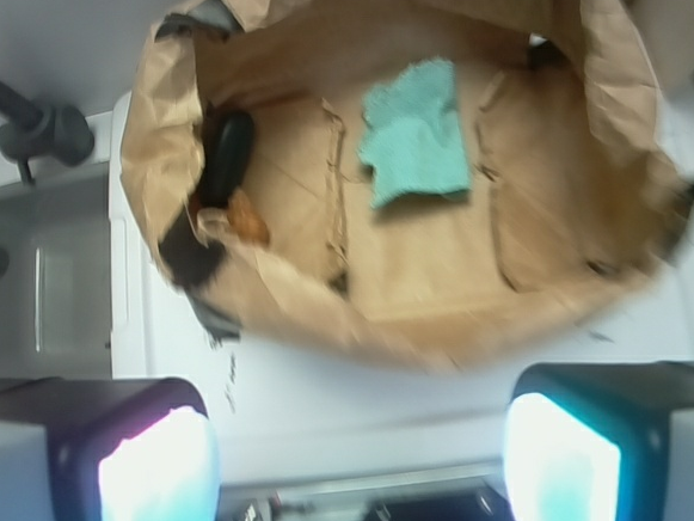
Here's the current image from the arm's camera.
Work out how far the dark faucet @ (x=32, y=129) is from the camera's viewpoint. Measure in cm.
26.8 cm

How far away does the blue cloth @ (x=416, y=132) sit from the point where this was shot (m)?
0.259 m

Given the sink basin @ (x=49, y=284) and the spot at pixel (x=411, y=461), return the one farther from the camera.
The sink basin @ (x=49, y=284)

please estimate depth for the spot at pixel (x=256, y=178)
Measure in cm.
28.3 cm

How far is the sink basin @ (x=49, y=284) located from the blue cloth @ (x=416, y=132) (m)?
0.299 m

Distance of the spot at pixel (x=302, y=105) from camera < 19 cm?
No

